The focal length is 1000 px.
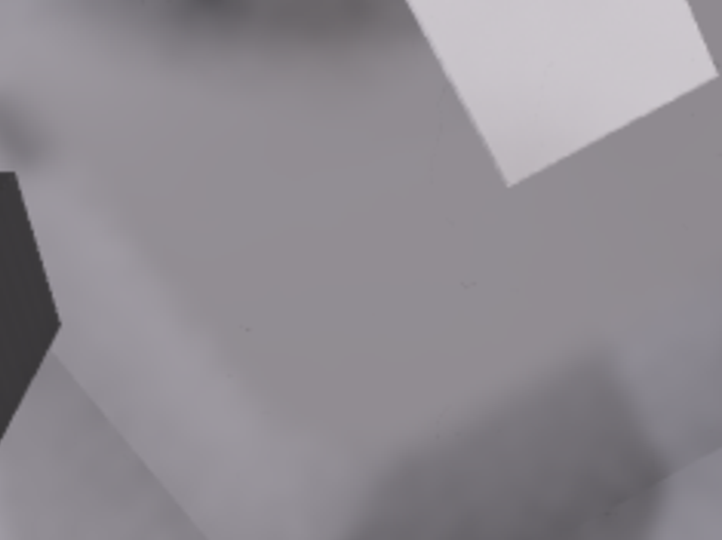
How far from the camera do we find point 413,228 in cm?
24.4

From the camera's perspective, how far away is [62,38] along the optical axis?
22.4cm

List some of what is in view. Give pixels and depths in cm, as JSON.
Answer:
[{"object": "bin", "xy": [299, 197], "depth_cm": 24.0}, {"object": "cube", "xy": [554, 10], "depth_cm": 17.8}]

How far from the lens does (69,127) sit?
232mm

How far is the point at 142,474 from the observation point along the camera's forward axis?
0.865 feet

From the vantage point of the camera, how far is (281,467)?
26.9cm

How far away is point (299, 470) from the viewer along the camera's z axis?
270mm
